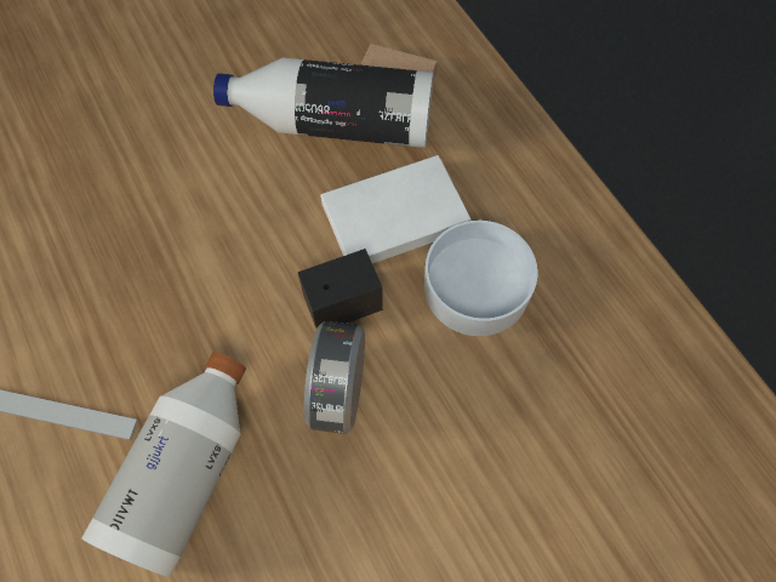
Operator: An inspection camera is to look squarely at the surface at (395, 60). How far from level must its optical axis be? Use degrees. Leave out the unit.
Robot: 90
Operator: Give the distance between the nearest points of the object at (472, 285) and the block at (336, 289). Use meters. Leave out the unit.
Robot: 0.039
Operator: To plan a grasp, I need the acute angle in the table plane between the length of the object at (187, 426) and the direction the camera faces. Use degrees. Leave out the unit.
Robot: 23
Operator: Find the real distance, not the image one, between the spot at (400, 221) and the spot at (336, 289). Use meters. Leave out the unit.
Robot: 0.102
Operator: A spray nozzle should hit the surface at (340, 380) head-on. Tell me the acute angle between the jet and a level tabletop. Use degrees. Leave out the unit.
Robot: 70
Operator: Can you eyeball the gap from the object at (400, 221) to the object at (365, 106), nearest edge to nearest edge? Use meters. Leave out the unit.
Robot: 0.011
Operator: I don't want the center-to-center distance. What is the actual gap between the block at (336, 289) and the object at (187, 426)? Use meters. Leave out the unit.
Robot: 0.068
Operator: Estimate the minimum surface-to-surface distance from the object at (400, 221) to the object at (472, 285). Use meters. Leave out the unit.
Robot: 0.009
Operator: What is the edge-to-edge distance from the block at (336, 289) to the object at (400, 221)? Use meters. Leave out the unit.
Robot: 0.007
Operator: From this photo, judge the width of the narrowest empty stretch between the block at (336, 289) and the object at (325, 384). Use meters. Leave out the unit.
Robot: 0.013
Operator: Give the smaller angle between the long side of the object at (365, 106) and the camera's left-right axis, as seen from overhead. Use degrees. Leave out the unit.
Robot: 7
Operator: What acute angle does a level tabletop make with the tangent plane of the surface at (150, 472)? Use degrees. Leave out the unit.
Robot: 3
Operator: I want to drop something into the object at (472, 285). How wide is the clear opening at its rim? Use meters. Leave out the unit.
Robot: 0.090
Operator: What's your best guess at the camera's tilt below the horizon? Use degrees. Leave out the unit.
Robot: 65
